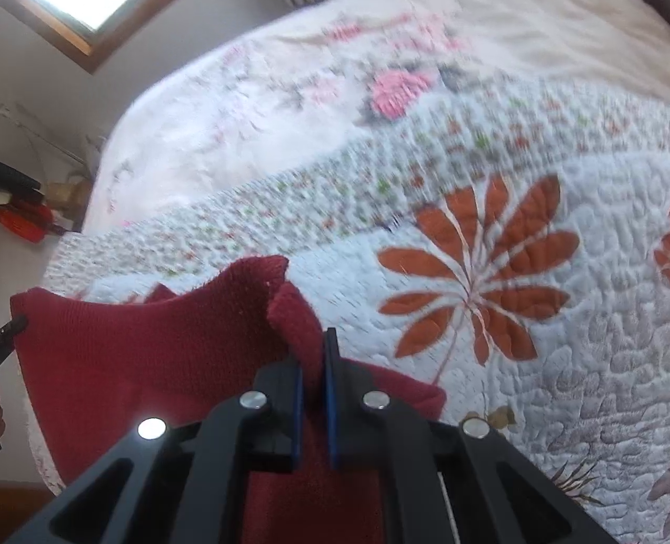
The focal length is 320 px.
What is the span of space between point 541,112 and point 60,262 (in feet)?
2.901

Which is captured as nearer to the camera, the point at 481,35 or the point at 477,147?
the point at 477,147

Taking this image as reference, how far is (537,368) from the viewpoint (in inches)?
7.54

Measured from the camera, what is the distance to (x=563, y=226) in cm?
19.1

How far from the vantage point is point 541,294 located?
0.639 feet

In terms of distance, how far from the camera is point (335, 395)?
0.261 ft

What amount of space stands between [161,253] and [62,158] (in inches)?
101.87

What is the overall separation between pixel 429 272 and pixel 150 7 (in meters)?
1.923

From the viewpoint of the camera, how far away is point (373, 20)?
1.948ft

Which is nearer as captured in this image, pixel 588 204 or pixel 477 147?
pixel 588 204

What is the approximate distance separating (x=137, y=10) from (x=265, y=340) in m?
1.970

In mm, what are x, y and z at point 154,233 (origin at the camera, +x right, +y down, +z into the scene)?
(-270, -56, 426)

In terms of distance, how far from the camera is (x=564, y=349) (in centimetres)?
18.4

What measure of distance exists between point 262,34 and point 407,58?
56.6 centimetres

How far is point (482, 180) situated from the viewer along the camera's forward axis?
0.223 metres

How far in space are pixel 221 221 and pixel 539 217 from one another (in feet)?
1.192

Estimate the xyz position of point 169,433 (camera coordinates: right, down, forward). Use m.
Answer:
(-0.037, 0.037, 0.059)

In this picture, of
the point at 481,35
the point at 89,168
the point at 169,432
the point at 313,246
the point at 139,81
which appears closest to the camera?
the point at 169,432

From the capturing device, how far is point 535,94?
22.5 cm

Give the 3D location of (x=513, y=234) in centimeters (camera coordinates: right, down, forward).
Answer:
(13.0, -2.6, 20.7)

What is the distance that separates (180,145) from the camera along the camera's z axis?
79.1 centimetres

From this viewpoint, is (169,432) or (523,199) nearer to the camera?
(169,432)

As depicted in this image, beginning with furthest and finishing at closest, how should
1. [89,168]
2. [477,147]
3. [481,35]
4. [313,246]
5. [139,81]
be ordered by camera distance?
[89,168]
[139,81]
[481,35]
[313,246]
[477,147]
